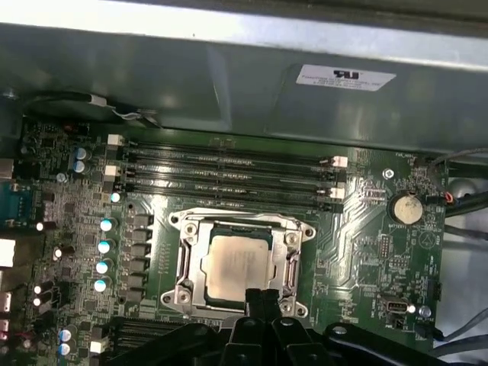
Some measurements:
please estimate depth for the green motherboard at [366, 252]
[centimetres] The depth is 21.2 cm.
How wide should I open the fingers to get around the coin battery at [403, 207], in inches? Something like 0.9 in.
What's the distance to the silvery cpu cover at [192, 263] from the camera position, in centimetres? Estimated at 20.5 cm.
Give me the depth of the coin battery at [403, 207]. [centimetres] The camera is 20.7 cm from the coin battery at [403, 207].
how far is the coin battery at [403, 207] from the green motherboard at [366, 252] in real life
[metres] Straight line: 0.040 m.
